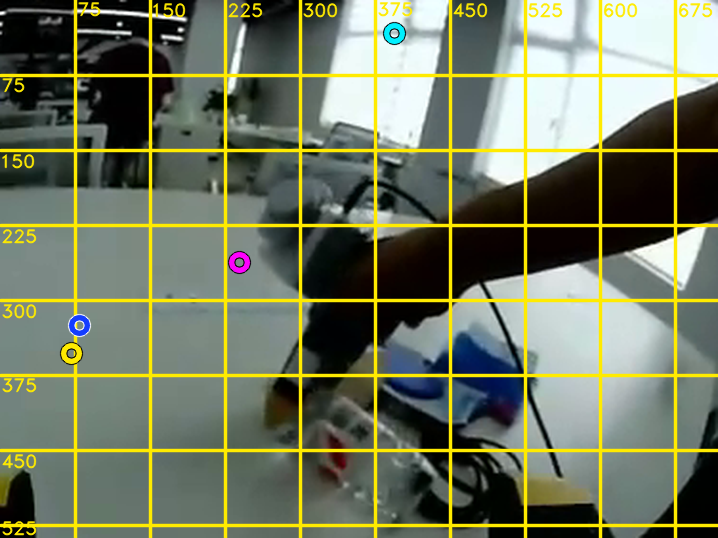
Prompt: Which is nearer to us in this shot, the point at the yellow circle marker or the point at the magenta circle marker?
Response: Looks like the point at the yellow circle marker.

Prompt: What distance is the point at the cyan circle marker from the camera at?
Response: Its depth is about 351 cm.

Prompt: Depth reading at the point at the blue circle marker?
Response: Somewhere near 39 cm.

